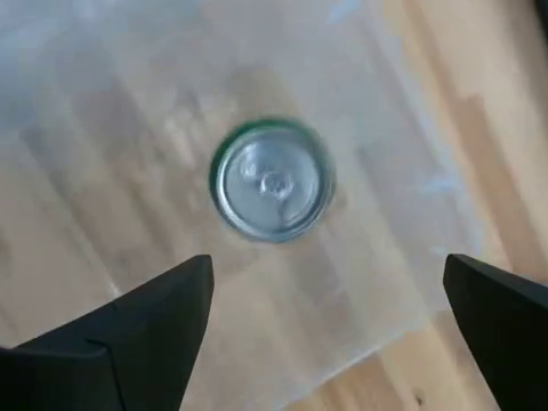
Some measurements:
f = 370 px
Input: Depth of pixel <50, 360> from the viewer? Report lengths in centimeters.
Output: It's 5 centimeters away.
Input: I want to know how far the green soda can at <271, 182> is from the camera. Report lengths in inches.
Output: Its depth is about 7 inches.
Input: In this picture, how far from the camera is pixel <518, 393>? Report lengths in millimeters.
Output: The camera is 73 millimeters from pixel <518, 393>.
